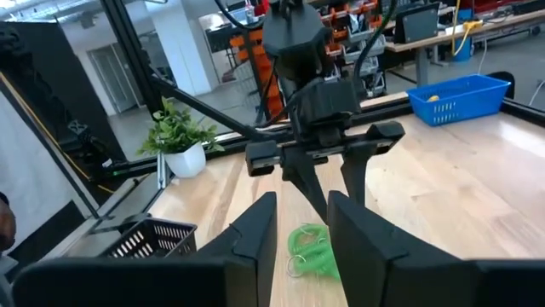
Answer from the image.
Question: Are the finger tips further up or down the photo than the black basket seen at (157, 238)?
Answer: up

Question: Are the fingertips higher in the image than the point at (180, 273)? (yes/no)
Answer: yes

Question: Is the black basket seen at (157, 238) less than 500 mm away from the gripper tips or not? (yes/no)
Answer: yes

